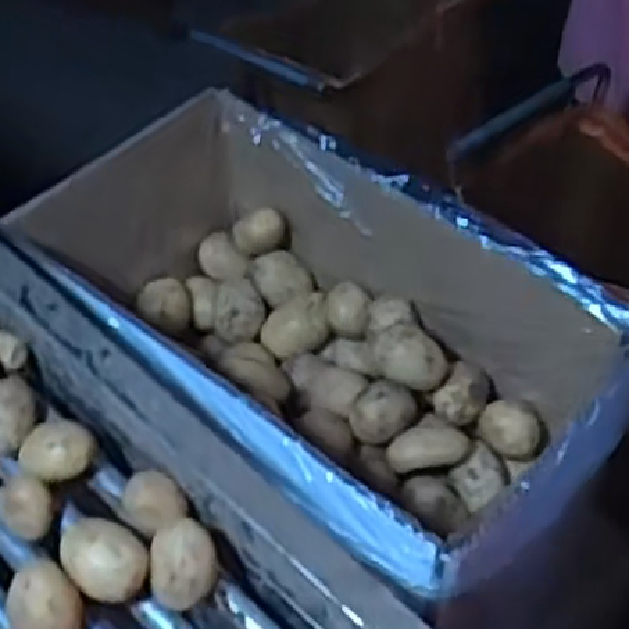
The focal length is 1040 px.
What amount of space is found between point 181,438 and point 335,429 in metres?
0.226

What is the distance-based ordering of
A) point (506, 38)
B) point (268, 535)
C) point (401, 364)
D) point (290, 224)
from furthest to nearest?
point (506, 38), point (290, 224), point (401, 364), point (268, 535)

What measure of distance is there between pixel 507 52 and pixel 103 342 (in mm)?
812

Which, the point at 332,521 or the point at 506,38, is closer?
the point at 332,521

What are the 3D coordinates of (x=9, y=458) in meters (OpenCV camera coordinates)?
(-0.188, 0.089, 0.656)

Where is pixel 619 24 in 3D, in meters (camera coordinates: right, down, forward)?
(0.358, -0.340, 1.194)

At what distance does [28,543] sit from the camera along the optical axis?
24.58 inches

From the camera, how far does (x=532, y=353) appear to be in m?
0.745

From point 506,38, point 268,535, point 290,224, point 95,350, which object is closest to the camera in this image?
point 268,535

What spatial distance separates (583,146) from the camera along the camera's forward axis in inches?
41.28

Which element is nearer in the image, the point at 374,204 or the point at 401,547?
the point at 401,547

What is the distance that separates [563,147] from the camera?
1.047m

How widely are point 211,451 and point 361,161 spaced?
29.6 cm

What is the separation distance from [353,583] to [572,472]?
0.515 ft

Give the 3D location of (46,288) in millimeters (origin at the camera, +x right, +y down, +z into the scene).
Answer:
(-172, -17, 682)

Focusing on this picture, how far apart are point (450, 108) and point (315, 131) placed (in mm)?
554

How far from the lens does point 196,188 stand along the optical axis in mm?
909

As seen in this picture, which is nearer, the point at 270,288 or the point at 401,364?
the point at 401,364

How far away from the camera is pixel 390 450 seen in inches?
31.38

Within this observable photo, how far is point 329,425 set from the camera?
0.817 meters

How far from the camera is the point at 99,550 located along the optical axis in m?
0.578

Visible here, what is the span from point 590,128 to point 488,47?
0.883 ft

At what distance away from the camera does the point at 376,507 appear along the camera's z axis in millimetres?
595
